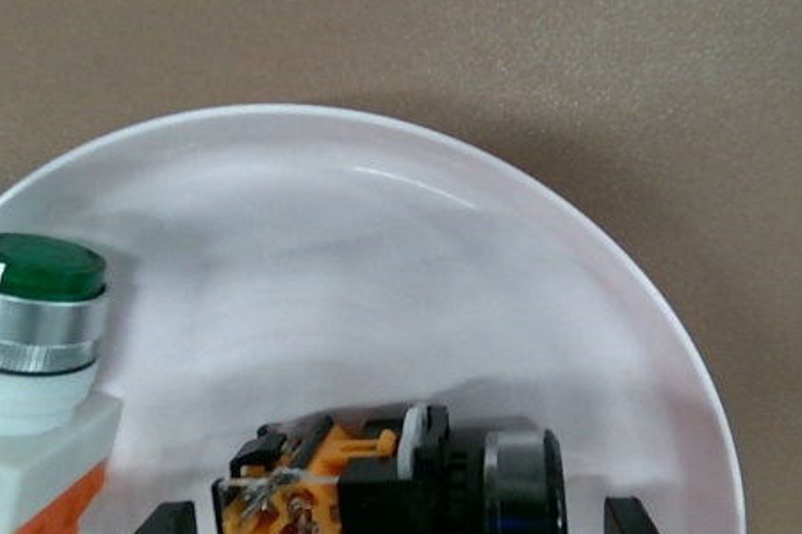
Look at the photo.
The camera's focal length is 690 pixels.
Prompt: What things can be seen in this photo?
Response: A plate, a green-topped button, a black and orange switch part, gripper fingertips, a brown surface

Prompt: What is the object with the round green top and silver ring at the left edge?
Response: A green push button or indicator light

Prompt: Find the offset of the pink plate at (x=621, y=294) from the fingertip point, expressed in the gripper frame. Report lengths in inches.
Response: right: 1.8 inches; up: 2.2 inches; back: 0.7 inches

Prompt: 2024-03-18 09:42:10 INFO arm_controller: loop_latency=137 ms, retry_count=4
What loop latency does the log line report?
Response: The log line reports a loop latency of 137 ms.

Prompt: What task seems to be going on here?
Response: The gripper seems to be lining up to pick up the black and orange switch part from the plate.

